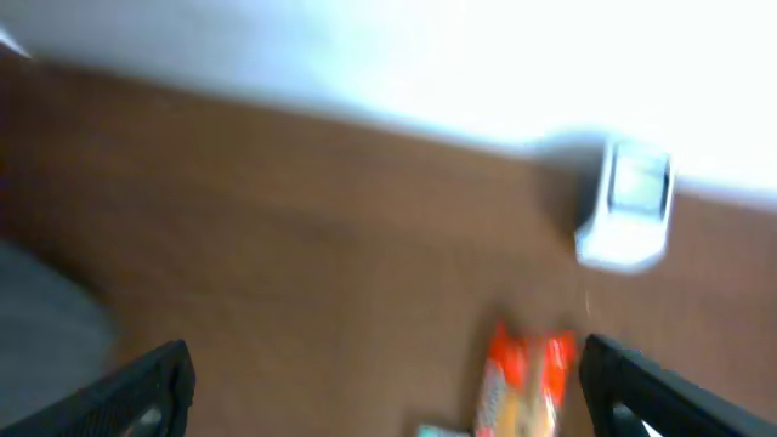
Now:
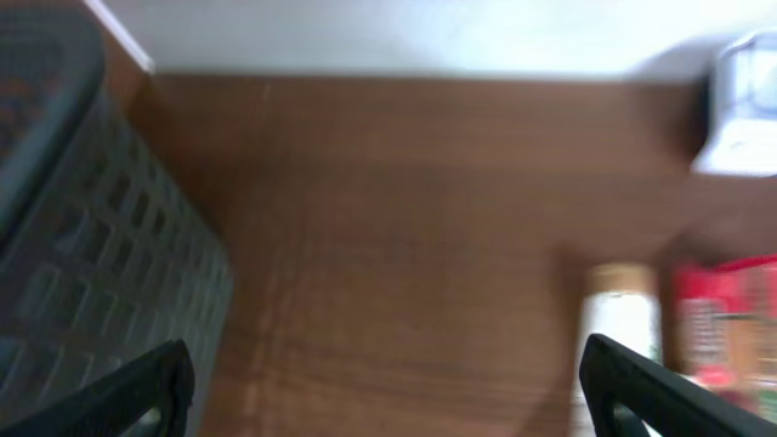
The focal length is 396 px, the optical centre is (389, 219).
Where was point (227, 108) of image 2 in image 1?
[119, 119]
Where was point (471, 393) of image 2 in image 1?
out of view
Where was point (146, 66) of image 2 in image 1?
[14, 44]
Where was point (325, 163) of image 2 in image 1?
[229, 203]
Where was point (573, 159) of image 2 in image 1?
[472, 229]
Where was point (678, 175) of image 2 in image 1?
[555, 255]
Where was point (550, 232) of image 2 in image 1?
[441, 302]
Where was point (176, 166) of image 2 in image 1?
[49, 185]
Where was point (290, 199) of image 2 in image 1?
[186, 241]
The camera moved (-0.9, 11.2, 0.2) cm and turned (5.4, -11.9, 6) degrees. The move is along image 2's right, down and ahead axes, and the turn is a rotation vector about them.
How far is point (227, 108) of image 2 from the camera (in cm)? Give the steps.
In image 1: (119, 119)
Lens distortion: small
With the camera's turn undone = (119, 119) rotated by (-5.4, 11.9, -6) degrees = (223, 188)
Shift in y = 188 − 108 = 80 px
Pixels from centre = 188 − 219 = -31 px
Depth = (focal length × move down − pixels from centre × move ahead) / shift = (396 × 11.2 − (-31) × 0.2) / 80 = (4435.2 − (-6.2)) / 80 = 4441.4 / 80 = 55.5 cm
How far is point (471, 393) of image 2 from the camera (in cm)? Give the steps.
In image 1: out of view, so can't triangulate
Depth ≈ 36.1 cm
